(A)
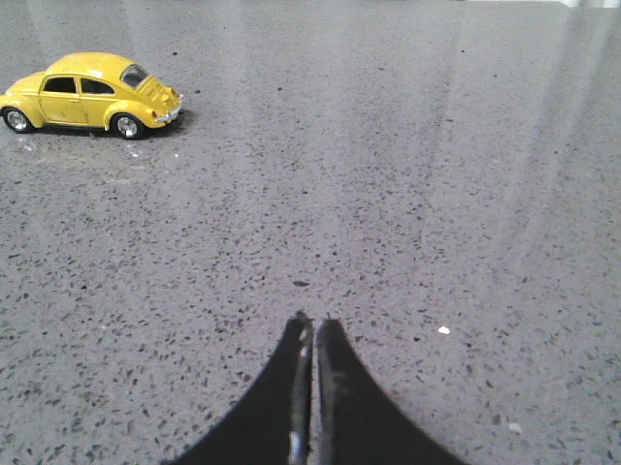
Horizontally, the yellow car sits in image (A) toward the left.
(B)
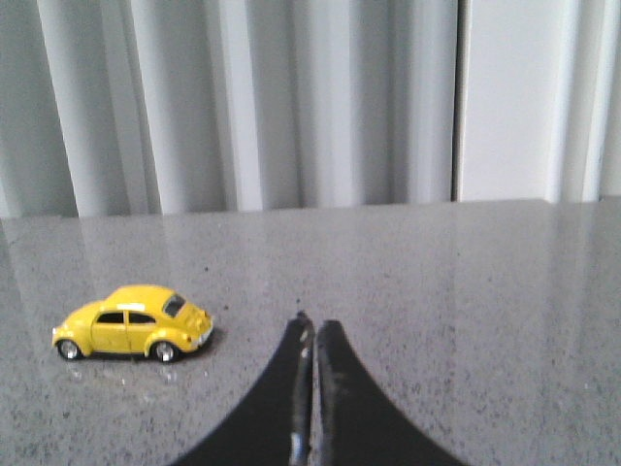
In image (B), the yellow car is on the left.
